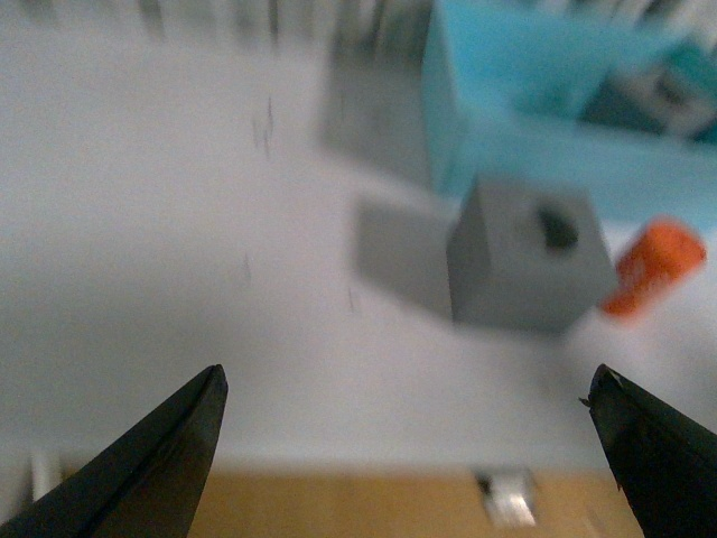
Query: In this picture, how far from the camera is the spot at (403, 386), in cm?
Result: Looks like 31.9 cm.
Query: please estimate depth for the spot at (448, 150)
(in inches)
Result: Roughly 15.2 in from the viewpoint.
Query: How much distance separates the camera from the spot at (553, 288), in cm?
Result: It's roughly 29.3 cm from the lens.
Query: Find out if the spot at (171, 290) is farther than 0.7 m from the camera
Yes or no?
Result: No
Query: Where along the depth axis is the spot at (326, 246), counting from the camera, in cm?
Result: It's roughly 38.4 cm from the lens.
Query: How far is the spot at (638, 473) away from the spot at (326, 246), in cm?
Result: 31.7 cm or so.
